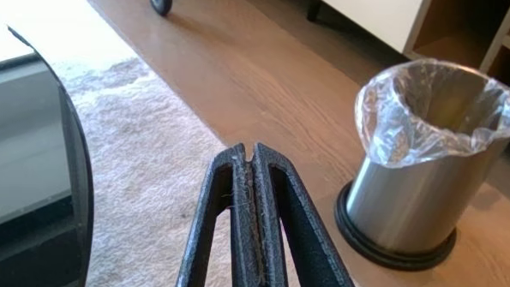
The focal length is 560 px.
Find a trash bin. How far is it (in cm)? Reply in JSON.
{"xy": [438, 134], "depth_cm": 79.7}
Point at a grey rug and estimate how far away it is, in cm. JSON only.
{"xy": [141, 126], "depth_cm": 124.0}
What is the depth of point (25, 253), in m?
0.420
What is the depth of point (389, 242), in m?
1.011
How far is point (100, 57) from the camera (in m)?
1.410
